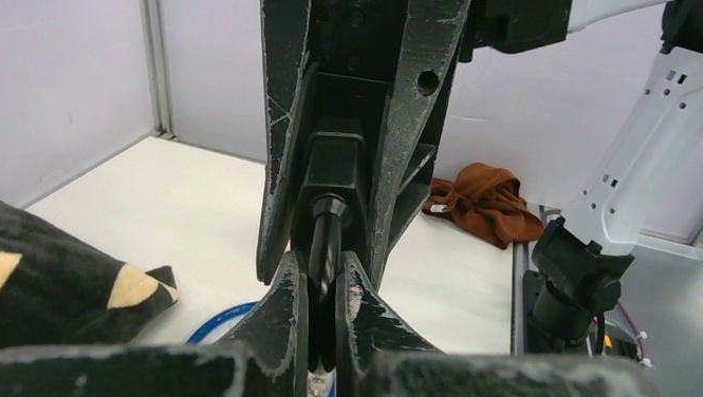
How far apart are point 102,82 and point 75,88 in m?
0.057

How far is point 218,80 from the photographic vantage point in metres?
0.885

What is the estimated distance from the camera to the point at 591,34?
67.5 cm

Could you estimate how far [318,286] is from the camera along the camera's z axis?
10.9cm

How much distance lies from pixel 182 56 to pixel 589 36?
0.707 metres

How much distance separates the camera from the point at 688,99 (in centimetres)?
40.3

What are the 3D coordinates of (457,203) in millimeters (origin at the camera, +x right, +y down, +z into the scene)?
(170, 8, 747)

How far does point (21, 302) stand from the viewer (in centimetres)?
36.3

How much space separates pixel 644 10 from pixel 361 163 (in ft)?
2.221

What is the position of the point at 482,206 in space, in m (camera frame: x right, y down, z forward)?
(0.212, 0.013, 0.752)

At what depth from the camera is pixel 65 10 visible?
26.81 inches

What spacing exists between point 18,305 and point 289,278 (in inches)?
14.32

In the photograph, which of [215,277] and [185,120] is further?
[185,120]

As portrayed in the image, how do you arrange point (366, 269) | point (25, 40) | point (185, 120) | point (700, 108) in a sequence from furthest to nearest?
1. point (185, 120)
2. point (25, 40)
3. point (700, 108)
4. point (366, 269)

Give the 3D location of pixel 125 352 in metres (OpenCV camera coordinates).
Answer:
(-0.017, 0.012, 0.034)

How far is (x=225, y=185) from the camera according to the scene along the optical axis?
77.1cm

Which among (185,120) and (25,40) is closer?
(25,40)

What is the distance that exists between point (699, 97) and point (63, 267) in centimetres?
57.6

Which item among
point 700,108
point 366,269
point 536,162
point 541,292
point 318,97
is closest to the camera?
point 366,269

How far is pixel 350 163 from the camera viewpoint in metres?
0.150

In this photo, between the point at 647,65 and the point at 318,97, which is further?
the point at 647,65

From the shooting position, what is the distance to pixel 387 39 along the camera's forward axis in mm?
185

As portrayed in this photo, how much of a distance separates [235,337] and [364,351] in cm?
2.4
